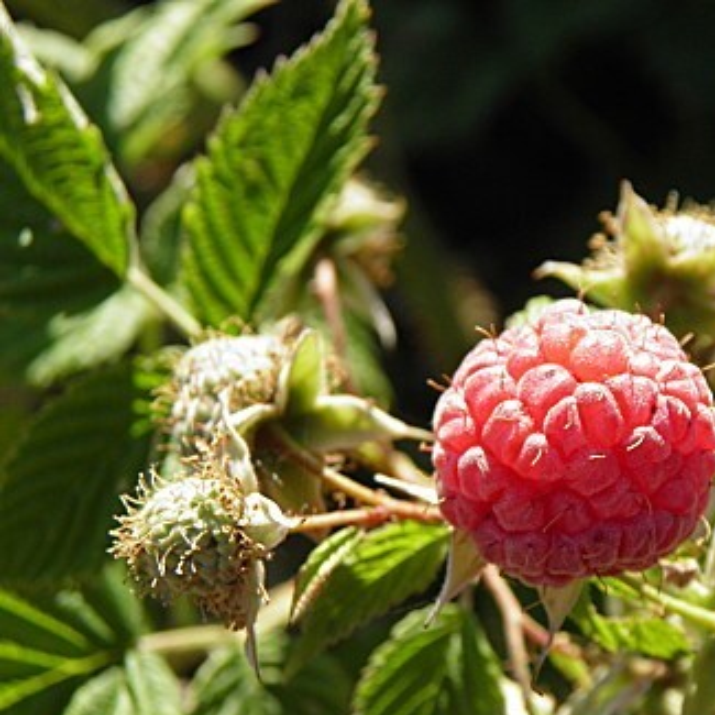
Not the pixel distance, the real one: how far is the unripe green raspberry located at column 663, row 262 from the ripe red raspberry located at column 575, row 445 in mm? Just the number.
28

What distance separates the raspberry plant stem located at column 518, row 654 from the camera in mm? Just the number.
181

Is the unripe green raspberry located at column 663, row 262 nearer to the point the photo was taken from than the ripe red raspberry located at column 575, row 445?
Nope

